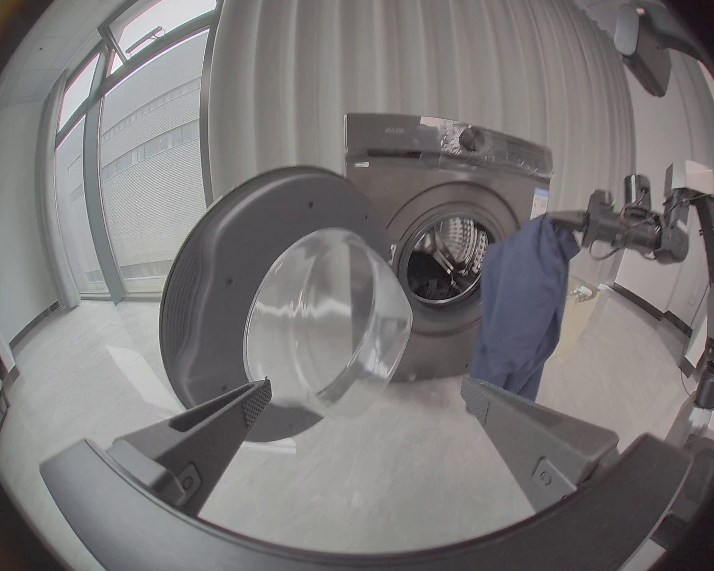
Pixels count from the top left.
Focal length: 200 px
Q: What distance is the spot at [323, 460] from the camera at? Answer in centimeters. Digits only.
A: 48.2
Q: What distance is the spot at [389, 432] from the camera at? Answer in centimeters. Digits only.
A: 56.4
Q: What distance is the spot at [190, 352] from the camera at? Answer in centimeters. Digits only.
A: 15.9
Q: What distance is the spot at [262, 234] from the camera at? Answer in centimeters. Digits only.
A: 19.7
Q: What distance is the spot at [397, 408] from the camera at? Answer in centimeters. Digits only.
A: 64.5
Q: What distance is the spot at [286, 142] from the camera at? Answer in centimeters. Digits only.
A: 79.2
